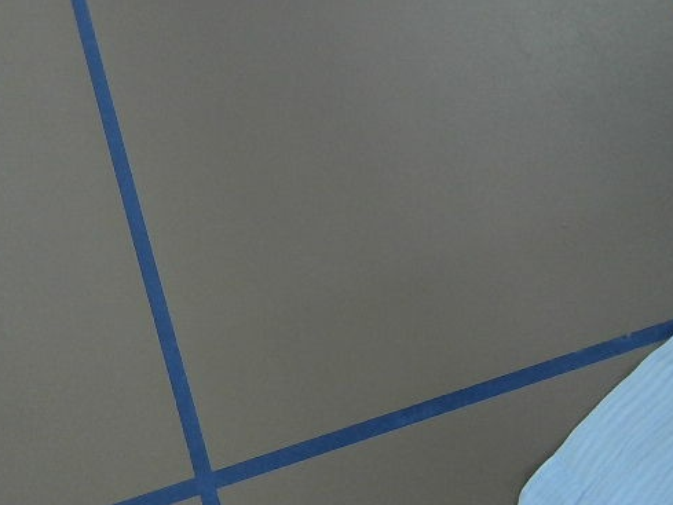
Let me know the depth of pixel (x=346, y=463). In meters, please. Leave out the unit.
0.371

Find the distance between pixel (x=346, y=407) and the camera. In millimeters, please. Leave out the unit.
379

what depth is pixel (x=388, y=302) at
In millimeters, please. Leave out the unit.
395

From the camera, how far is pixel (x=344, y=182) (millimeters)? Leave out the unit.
413

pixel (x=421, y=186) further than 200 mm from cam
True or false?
True

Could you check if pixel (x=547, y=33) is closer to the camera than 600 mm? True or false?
True

